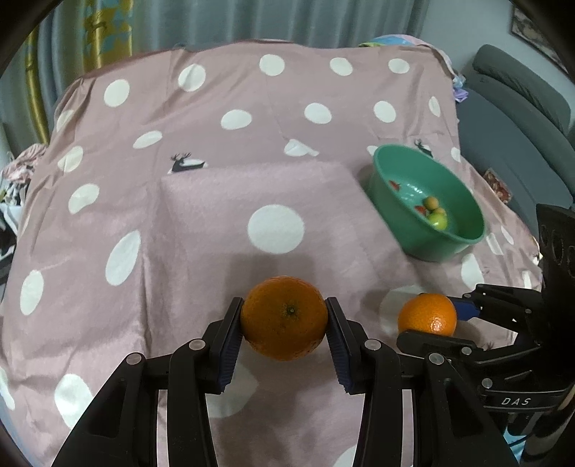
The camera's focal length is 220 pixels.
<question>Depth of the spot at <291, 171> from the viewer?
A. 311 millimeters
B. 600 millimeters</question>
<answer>A</answer>
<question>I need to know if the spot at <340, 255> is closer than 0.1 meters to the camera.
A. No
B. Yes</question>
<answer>A</answer>
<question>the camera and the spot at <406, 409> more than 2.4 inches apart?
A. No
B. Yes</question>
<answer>B</answer>
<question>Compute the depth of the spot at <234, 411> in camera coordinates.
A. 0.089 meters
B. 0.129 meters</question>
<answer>B</answer>
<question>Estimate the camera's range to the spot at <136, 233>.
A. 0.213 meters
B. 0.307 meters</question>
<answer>A</answer>
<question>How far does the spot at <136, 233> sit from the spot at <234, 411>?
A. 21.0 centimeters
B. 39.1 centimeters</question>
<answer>A</answer>
